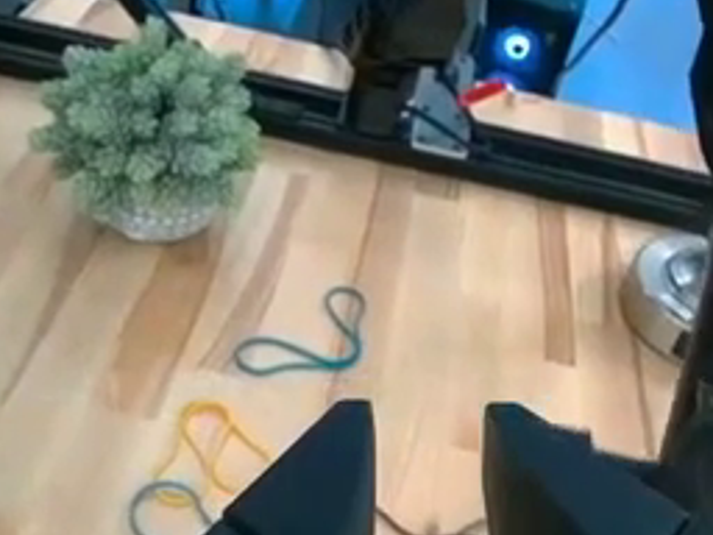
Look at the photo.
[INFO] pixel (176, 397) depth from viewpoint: 0.56 m.
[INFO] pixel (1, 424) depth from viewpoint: 0.52 m.
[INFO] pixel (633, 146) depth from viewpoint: 0.86 m.
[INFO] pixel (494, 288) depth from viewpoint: 0.69 m.
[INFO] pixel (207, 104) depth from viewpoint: 0.59 m.
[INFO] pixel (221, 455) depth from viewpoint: 0.53 m.
